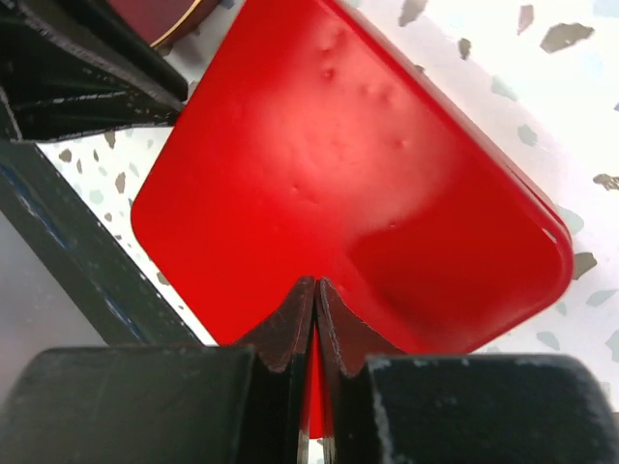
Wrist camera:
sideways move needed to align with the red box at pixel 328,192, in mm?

6 millimetres to the right

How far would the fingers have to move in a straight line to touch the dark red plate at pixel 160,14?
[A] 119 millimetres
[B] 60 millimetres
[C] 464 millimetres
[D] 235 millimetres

D

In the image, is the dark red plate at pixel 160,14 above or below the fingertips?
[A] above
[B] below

A

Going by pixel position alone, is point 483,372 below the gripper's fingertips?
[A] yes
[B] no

A

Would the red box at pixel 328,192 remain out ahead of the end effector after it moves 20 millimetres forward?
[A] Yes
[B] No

A

